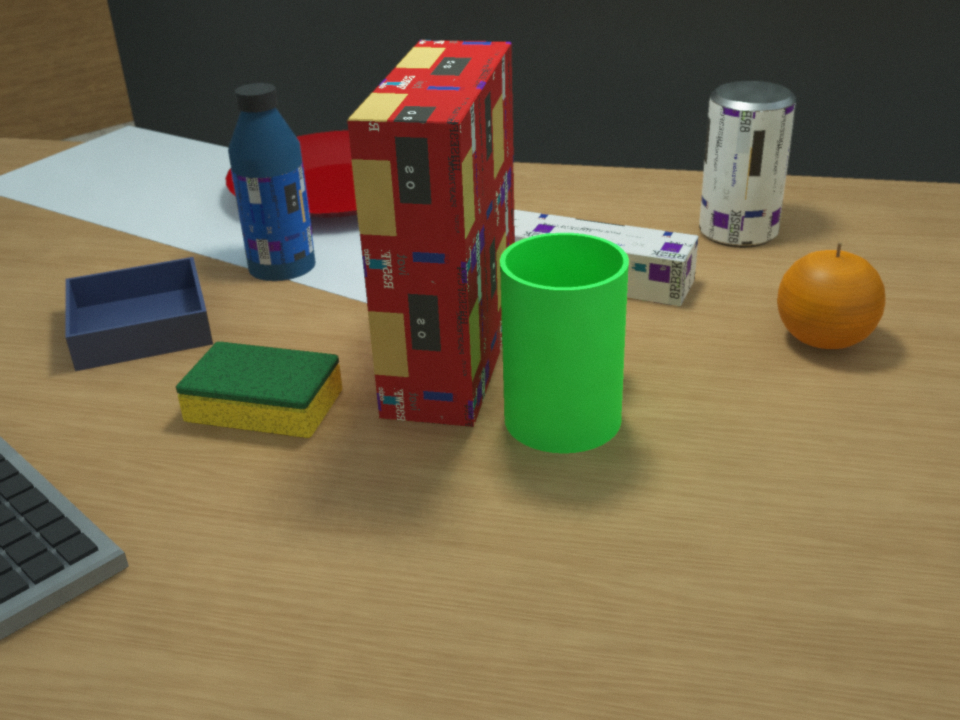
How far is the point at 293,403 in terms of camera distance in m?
0.630

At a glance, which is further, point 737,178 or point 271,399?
point 737,178

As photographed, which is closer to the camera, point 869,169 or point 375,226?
point 375,226

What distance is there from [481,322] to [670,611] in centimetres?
22.1

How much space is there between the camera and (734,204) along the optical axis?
2.717 feet

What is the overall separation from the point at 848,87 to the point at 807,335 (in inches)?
25.25

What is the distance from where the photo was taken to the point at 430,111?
55.8 centimetres

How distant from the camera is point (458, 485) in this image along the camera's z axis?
1.968 feet

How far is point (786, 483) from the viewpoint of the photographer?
0.591 m

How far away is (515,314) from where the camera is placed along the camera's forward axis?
1.926ft

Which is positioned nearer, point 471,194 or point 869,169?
point 471,194

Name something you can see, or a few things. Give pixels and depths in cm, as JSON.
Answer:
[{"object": "can", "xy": [746, 162], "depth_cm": 80.7}, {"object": "bottle", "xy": [270, 188], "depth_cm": 78.5}]

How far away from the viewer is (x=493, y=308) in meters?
0.682

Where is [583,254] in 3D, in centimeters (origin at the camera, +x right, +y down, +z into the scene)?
(6.3, -6.4, 62.7)

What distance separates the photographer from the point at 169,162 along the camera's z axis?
3.489 ft

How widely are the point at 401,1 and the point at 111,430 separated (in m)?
0.799

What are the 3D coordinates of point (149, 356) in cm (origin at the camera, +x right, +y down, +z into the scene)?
(-23.7, -0.3, 73.5)

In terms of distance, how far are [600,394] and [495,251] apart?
0.423 ft
